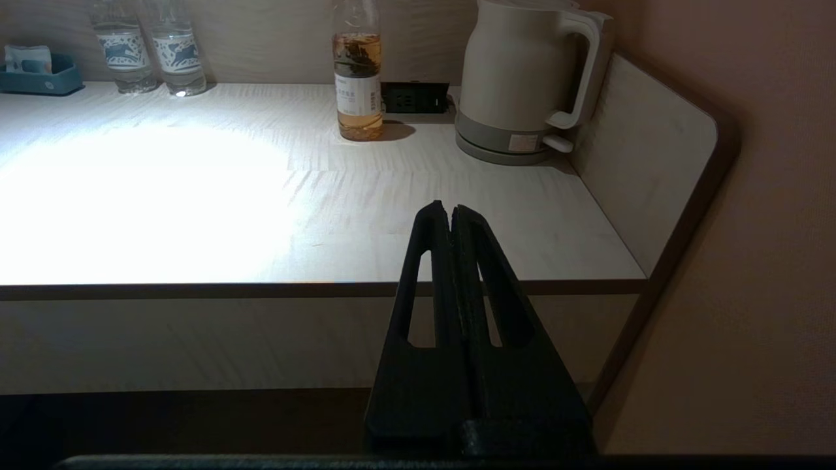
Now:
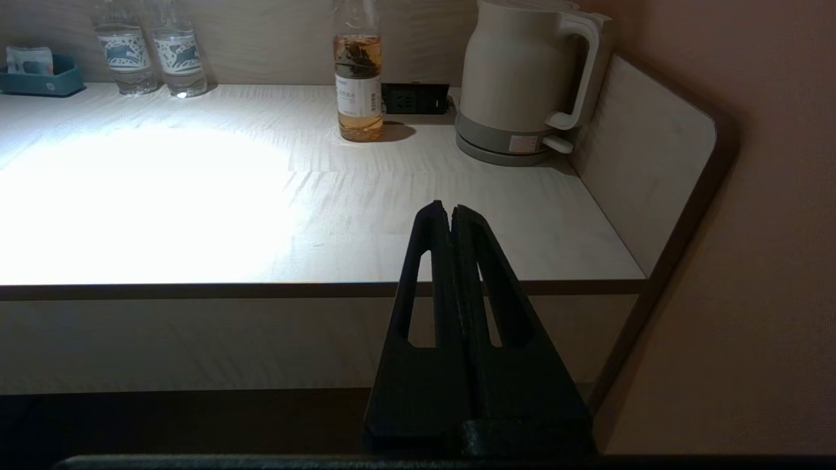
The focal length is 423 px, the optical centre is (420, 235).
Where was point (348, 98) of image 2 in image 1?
[347, 97]
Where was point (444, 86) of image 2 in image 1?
[444, 85]
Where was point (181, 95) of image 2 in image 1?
[180, 94]
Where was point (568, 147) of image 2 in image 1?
[568, 146]
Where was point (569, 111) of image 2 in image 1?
[570, 110]
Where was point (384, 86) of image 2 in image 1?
[383, 85]
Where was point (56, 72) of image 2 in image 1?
[55, 70]
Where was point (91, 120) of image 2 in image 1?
[90, 119]
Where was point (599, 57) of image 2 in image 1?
[600, 56]
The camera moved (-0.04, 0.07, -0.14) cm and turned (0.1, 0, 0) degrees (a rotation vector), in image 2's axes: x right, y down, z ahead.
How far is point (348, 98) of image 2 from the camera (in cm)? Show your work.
Match in image 1: (347, 97)
Lens distortion: small
Without the rotation = (347, 97) rotated by (-0.1, 0, 0) degrees = (347, 98)
Disparity in x = 347 - 348 = -1 px, too small to triangulate
Depth by eye ~ 56.1 cm
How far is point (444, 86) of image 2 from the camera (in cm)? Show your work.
Match in image 1: (444, 85)
Lens distortion: small
Without the rotation = (444, 85) rotated by (-0.1, 0, 0) degrees = (444, 86)
Disparity in x = 444 - 444 = 0 px, too small to triangulate
Depth by eye ~ 69.1 cm
